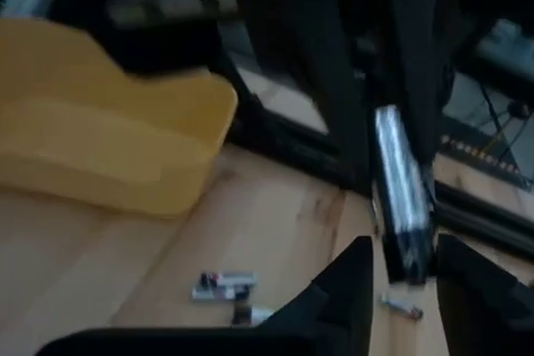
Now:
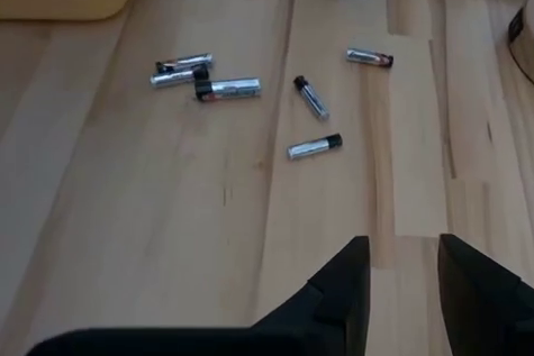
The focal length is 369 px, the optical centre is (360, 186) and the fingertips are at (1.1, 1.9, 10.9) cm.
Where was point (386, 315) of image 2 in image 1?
out of view
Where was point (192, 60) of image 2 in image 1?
[236, 278]
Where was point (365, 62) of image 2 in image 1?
[397, 312]
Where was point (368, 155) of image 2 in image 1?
out of view
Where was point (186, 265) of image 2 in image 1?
out of view
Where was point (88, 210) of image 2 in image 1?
out of view
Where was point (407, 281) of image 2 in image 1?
out of view
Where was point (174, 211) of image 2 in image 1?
out of view
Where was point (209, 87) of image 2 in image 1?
[249, 311]
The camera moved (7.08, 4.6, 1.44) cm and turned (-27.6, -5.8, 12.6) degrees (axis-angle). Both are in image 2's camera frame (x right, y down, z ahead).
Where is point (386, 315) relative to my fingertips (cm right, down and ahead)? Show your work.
In image 1: out of view, so can't triangulate
Estimated depth ≈ 24.5 cm
Right of the camera = (x - centre x) * depth / focal length = (386 - 360) * 24.5 / 369 = 1.7 cm
Down from the camera = (y - centre y) * depth / focal length = (315 - 186) * 24.5 / 369 = 8.6 cm
From the fingertips = (right, down, depth) - fingertips = (1.7, 8.6, 24.5) - (1.1, 1.9, 10.9) = (0.6, 6.7, 13.6) cm
Between the fingers? no
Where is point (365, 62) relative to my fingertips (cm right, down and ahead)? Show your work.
In image 1: (397, 312)
Lens distortion: small
Corrected for the turn = (397, 312) rotated by (27.6, 5.8, -12.6) degrees = (440, 116)
Disparity in x = 440 - 365 = 75 px
Pixels from centre = 440 - 360 = 80 px
Depth = (focal length * move right - pixels from centre * move ahead) / disparity = (369 * 7.08 - 80 * 1.44) / 75 = (2612.52 - 115.2) / 75 = 2497.32 / 75 = 33.3 cm
Right of the camera = (x - centre x) * depth / focal length = (365 - 360) * 33.3 / 369 = 0.5 cm
Down from the camera = (y - centre y) * depth / focal length = (62 - 186) * 33.3 / 369 = -11.2 cm
From the fingertips = (right, down, depth) - fingertips = (0.5, -11.2, 33.3) - (1.1, 1.9, 10.9) = (-0.6, -13.1, 22.4) cm
Between the fingers? no
